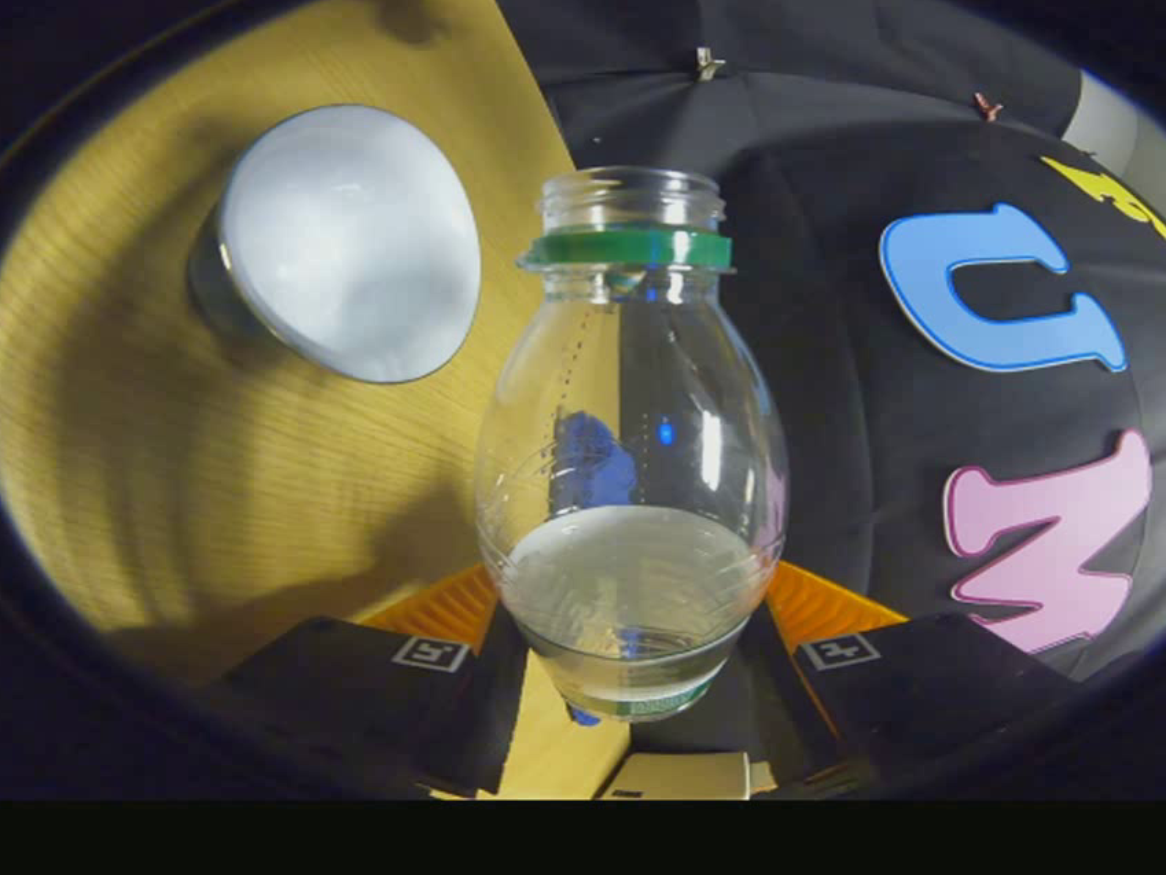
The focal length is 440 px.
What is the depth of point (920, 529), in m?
0.380
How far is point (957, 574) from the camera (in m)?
0.335
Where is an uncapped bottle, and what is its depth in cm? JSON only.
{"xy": [628, 436], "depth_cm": 7.7}
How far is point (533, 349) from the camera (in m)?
0.083
